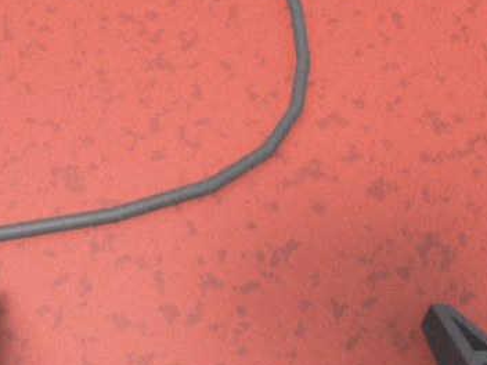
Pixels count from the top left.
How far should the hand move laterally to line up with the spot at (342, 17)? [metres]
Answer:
0.041 m right.
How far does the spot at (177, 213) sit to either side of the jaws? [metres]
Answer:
0.007 m left.
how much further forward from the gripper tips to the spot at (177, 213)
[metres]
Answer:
Roughly 0.022 m.
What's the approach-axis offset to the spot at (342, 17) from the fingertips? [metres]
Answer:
Roughly 0.075 m.
